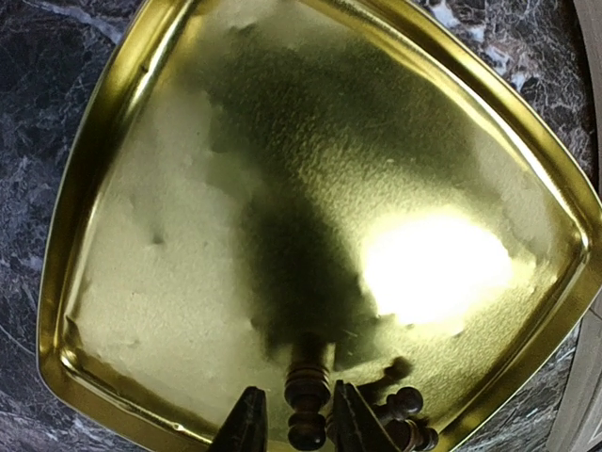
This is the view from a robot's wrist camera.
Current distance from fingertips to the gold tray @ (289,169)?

2.7 in

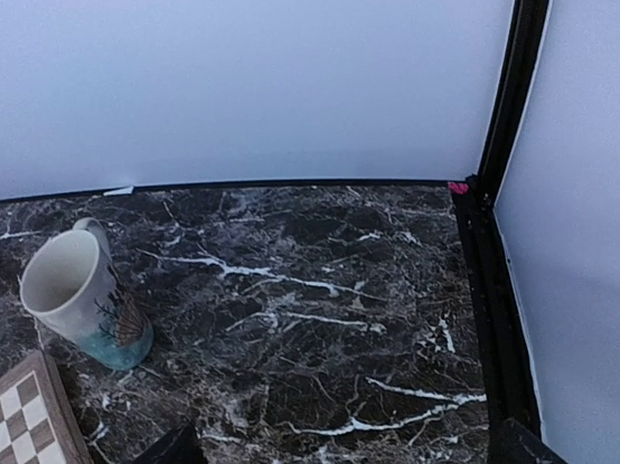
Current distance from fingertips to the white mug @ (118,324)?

11.9 in

